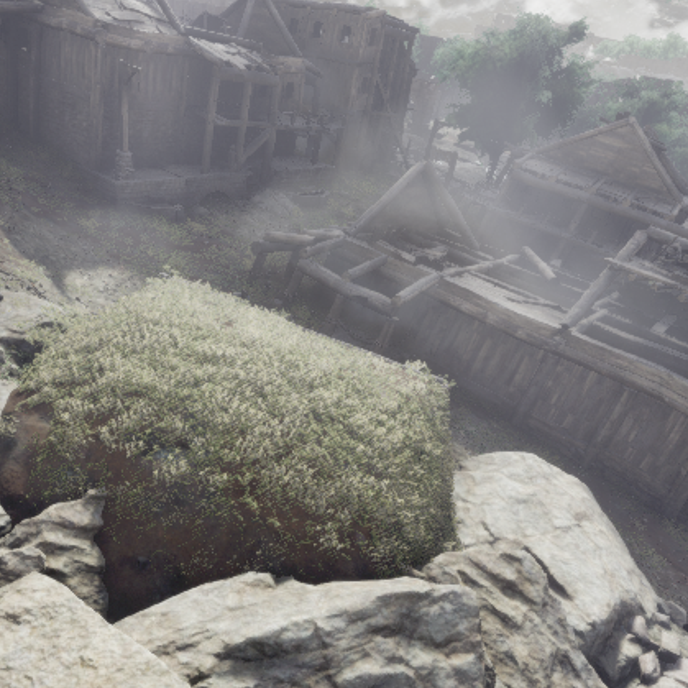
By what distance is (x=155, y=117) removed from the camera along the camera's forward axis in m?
26.4

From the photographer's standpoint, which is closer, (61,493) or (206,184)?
(61,493)

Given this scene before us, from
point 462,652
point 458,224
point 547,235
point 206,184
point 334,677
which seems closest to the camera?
point 334,677

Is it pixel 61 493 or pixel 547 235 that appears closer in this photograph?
pixel 61 493

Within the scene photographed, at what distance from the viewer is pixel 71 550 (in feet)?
24.7

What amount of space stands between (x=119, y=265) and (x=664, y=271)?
19540 mm

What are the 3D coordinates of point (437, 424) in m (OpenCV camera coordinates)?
(2.12, 1.93, 12.61)

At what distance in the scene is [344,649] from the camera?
7077 mm

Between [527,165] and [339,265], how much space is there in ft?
58.2

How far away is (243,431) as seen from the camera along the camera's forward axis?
9629 mm

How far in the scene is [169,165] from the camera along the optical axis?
28213 millimetres

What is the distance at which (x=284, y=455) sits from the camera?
375 inches

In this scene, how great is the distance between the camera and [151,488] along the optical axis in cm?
846

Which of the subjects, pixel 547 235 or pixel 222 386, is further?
pixel 547 235

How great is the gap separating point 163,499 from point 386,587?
3.83 metres

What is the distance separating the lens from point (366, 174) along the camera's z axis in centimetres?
4221

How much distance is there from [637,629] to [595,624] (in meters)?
1.53

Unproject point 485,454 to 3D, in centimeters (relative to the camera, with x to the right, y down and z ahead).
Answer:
(406, 331, 1596)

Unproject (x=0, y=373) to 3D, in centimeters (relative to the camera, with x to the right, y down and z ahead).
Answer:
(-736, 63, 1037)

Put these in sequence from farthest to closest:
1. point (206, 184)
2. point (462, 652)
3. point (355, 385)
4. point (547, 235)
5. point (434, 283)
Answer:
point (547, 235) > point (206, 184) > point (434, 283) > point (355, 385) > point (462, 652)

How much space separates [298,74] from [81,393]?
2995 cm

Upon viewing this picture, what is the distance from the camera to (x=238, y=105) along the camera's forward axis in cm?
3072

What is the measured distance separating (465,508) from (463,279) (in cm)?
1013
